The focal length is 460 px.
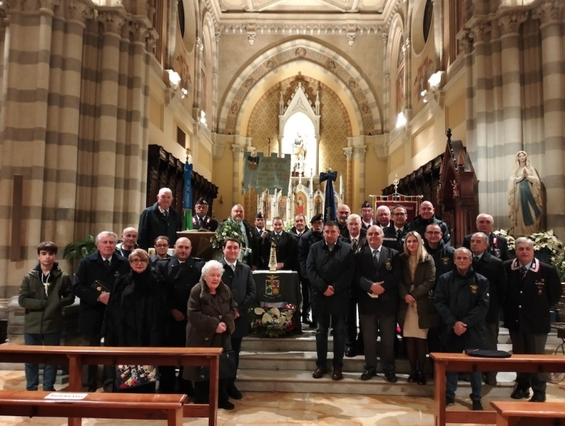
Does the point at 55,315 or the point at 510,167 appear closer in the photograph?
the point at 55,315

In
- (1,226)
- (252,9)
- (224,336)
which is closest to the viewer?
(224,336)

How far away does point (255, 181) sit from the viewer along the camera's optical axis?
6.61 m

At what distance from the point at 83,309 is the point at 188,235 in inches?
65.1

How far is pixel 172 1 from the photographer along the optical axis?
1180cm

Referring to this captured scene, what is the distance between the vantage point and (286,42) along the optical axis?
17.8 metres

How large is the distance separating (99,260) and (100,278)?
0.19m

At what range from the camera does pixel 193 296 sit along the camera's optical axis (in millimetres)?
4207

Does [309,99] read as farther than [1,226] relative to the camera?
Yes

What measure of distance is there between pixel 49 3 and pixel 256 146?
39.2ft

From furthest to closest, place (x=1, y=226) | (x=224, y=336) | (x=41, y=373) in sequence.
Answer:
(x=1, y=226)
(x=41, y=373)
(x=224, y=336)

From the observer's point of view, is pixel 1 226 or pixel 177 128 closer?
pixel 1 226

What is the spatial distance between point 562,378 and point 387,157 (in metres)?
12.9

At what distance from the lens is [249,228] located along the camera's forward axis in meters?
6.59

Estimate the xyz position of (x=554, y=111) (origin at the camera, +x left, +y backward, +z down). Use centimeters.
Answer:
(-450, -769, -168)

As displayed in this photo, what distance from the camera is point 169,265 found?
4.79m

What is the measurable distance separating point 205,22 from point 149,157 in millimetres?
7800

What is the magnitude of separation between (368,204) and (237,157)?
11.8 metres

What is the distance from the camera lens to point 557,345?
19.9 ft

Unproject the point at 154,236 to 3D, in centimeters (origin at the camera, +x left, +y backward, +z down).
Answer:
(161, -582, 29)

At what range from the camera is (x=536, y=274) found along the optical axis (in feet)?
15.1

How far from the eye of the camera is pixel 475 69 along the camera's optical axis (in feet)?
29.1

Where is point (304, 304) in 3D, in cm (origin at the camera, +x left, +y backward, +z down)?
(-31, -657, 130)
